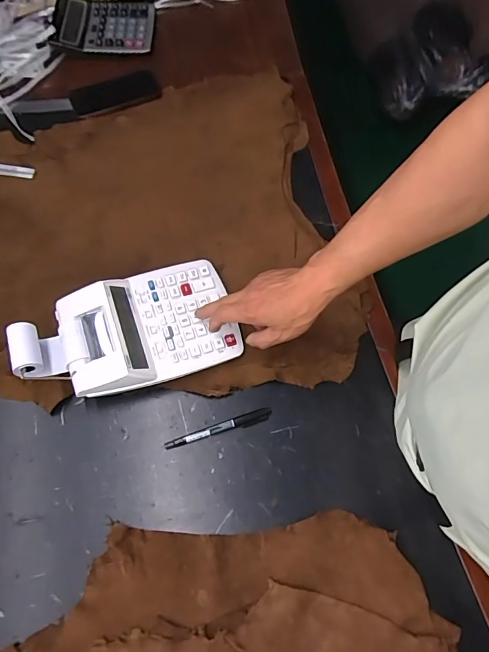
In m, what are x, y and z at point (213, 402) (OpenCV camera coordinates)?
(-0.041, 0.104, 0.568)

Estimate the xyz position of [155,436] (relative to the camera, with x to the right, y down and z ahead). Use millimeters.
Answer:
(-115, 144, 547)

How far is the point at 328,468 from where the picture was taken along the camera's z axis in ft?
1.727

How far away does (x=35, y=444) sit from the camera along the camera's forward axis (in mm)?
545

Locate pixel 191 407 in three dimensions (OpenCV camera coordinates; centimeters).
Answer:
(-7.0, 11.0, 56.4)

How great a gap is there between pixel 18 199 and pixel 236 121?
1.305 feet

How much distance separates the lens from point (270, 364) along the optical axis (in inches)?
22.83

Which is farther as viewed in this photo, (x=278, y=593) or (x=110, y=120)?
(x=110, y=120)

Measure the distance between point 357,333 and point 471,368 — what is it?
313 mm

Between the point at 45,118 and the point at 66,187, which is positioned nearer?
the point at 66,187

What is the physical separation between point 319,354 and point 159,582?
0.341 meters

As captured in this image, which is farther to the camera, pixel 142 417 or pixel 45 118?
pixel 45 118

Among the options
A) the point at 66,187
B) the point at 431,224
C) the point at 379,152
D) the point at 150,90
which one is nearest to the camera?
the point at 431,224

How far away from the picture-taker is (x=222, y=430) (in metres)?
0.546

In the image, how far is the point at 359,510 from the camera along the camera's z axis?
1.636 ft

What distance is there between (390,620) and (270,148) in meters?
0.708

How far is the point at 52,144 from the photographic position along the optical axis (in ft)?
2.558

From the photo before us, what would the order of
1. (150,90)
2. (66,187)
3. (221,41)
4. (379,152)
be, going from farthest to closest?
(379,152) > (221,41) > (150,90) > (66,187)

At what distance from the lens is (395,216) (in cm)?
41.2

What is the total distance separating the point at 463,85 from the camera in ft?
5.620

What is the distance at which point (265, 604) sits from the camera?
1.484ft

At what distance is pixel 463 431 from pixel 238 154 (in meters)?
0.606

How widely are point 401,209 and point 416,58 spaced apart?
177.9 centimetres
